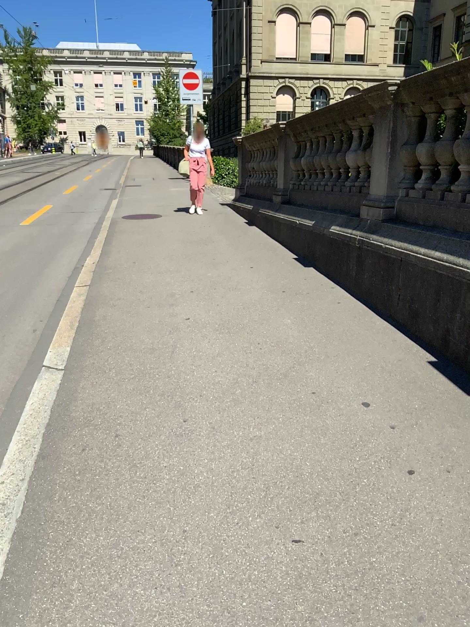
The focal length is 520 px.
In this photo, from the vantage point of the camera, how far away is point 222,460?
2297 millimetres

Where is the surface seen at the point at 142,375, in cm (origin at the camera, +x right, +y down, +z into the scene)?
(-56, 38, 314)

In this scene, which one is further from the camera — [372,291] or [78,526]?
[372,291]

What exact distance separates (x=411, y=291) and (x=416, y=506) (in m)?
1.94

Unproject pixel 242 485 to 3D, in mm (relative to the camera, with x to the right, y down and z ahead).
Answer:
(26, 707, 2135)

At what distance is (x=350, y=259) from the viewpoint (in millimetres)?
4738

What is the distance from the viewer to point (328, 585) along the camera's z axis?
1.65 metres

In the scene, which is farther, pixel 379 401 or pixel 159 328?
pixel 159 328

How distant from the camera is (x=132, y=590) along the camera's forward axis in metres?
1.65

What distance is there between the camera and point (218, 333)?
3.74 meters

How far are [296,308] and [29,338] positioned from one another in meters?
2.08

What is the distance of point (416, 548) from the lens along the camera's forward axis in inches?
70.7

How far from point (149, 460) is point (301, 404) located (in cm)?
87

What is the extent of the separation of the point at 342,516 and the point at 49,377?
2.44 m

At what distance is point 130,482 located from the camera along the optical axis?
2170mm

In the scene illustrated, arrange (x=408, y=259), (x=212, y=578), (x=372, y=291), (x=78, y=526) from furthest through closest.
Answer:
(x=372, y=291), (x=408, y=259), (x=78, y=526), (x=212, y=578)

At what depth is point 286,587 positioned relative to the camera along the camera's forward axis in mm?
1646

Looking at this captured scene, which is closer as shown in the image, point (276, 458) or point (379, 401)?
point (276, 458)

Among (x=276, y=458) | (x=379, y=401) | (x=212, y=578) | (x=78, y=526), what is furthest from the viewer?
(x=379, y=401)

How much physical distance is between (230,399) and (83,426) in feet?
2.52

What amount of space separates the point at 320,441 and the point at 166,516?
0.82 m

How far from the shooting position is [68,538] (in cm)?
187

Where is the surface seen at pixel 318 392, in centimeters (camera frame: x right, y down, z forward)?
(45, 44, 288)
